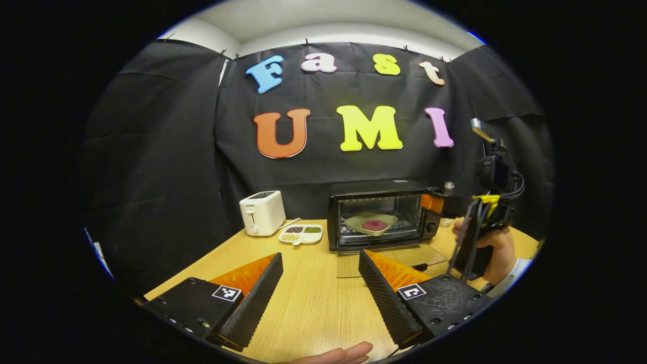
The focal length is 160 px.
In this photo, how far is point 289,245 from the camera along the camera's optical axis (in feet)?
1.559

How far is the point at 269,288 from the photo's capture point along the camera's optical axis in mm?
95

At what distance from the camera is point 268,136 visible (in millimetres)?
759

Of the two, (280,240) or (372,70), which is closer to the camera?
(280,240)

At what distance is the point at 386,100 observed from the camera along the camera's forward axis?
72.9 centimetres

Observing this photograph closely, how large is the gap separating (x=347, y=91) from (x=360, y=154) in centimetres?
41.6

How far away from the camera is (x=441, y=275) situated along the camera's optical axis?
64 millimetres

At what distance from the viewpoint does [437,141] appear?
680 mm

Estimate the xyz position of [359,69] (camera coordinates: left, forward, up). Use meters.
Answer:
(-0.231, 0.702, 0.782)

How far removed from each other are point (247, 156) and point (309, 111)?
16.28 inches

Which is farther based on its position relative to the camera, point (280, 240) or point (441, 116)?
point (441, 116)

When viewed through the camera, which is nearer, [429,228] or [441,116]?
[429,228]

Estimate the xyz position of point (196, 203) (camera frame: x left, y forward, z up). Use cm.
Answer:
(60.4, 61.4, -10.2)

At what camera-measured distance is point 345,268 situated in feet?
1.106

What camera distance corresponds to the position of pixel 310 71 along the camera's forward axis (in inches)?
28.24

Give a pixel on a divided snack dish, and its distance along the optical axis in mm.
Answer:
(301, 234), 521 mm

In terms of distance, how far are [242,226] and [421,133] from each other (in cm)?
115.6

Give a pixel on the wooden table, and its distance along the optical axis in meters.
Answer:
(314,298), 0.241 meters

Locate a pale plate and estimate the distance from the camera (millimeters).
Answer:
(371, 221), 465 millimeters

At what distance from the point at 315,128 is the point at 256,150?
0.328 metres
